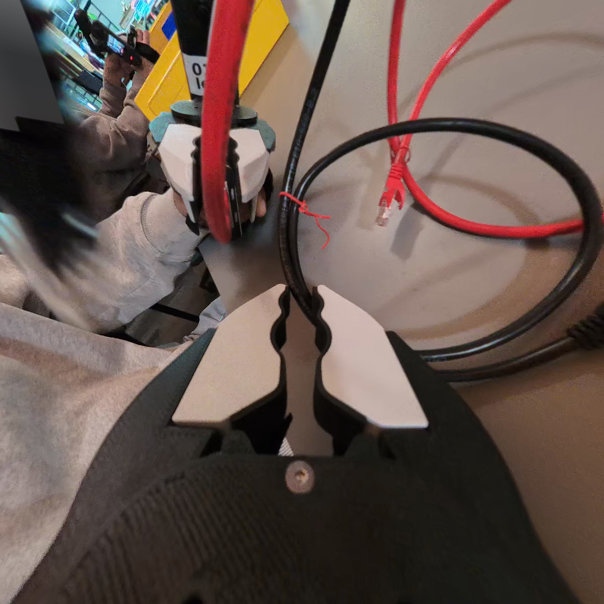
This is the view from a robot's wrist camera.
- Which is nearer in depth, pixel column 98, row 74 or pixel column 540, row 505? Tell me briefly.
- Pixel column 540, row 505, it seems.
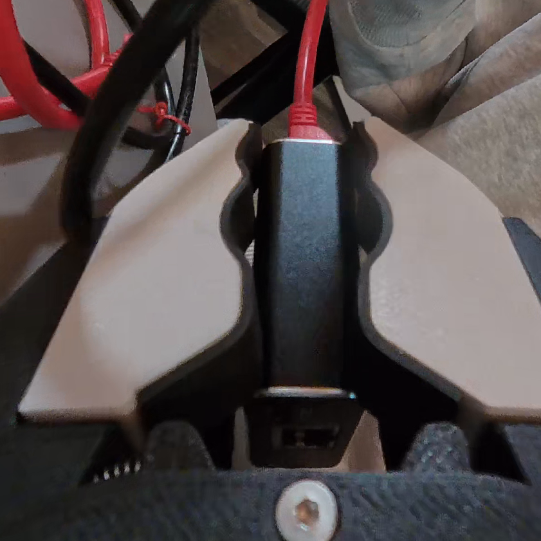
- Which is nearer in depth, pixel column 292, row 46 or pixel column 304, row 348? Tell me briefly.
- Pixel column 304, row 348, it seems.
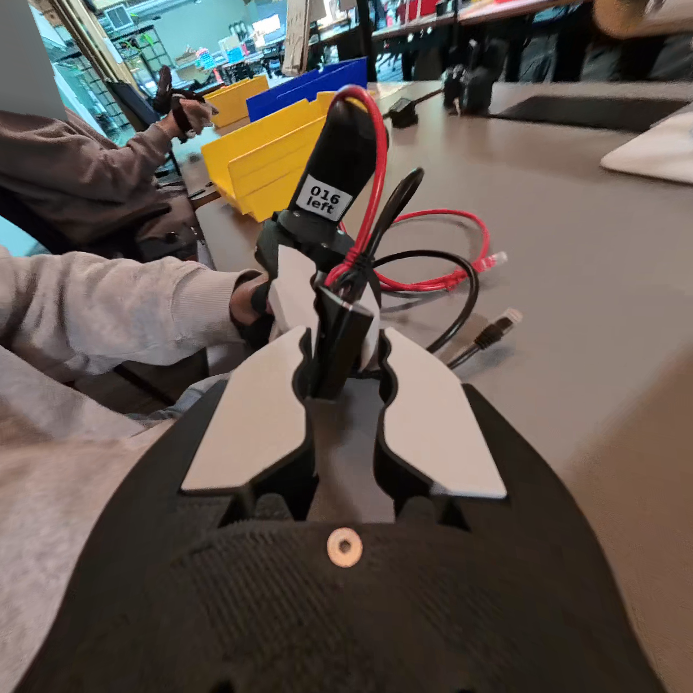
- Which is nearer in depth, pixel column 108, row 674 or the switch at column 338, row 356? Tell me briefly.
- Pixel column 108, row 674, it seems.
